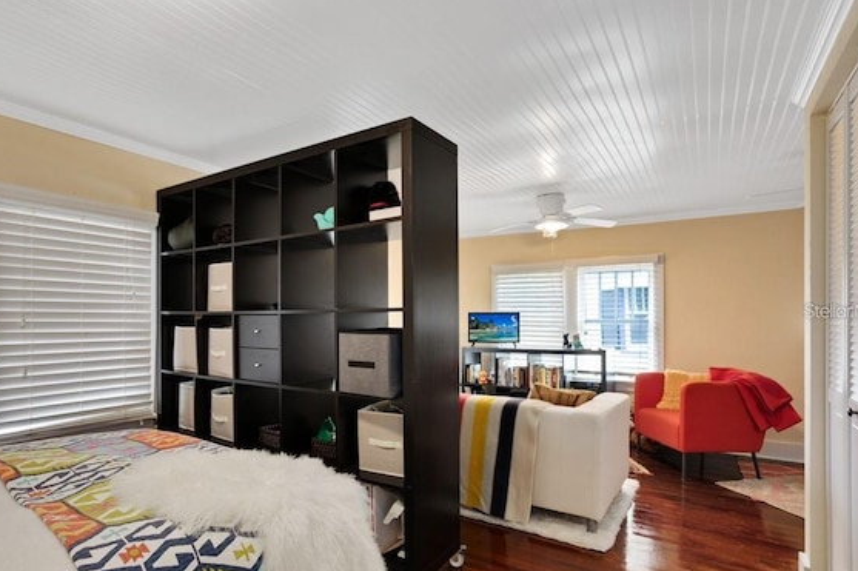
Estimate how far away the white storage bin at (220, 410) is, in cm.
286.7
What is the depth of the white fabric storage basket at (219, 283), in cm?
286.9
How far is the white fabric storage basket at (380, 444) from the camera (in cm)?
219.3
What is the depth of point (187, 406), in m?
3.098
